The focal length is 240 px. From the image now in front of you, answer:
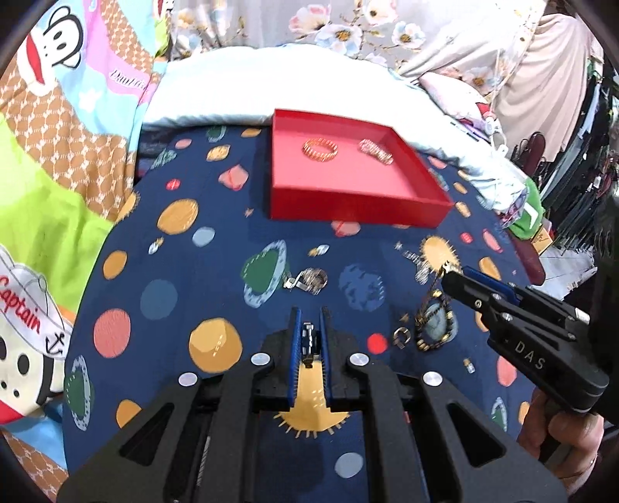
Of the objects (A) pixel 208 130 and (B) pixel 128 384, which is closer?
(B) pixel 128 384

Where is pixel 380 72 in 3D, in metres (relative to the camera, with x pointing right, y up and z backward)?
(0.347, 0.881, -0.888)

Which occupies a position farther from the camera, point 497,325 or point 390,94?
point 390,94

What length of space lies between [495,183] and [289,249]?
2.197ft

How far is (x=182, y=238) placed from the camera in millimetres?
232

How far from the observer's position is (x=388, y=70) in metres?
0.909

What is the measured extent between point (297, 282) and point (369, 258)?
0.088 metres

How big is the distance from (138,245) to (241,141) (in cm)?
25.0

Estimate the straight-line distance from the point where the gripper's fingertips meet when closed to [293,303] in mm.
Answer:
87

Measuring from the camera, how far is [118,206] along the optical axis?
264mm

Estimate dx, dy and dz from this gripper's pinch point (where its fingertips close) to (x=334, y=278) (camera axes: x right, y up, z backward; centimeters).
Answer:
(2.6, 0.8, -10.9)

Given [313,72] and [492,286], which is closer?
[492,286]

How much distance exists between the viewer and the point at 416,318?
0.228 metres

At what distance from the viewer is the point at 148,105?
34.2 centimetres

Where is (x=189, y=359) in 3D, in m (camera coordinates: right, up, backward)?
(-0.100, -0.089, -0.165)

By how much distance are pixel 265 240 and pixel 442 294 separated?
0.215 metres

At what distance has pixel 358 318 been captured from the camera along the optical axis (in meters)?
0.218

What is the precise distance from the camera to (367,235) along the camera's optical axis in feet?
0.924

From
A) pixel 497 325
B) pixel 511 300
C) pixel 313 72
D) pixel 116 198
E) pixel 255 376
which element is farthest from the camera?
pixel 313 72

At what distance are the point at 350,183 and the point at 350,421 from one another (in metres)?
0.304

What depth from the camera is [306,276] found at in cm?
23.4

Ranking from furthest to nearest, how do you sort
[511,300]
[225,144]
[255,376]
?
[225,144]
[511,300]
[255,376]

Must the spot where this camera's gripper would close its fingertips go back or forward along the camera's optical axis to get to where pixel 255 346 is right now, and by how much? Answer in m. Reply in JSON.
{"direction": "forward", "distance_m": 0.055}

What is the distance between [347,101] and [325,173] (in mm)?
308

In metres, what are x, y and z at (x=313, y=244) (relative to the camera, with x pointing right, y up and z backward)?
(0.004, 0.007, -0.258)

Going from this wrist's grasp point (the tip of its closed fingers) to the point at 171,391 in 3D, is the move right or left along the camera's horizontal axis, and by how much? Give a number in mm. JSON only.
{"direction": "left", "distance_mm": 41}

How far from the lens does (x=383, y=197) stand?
10.10 inches
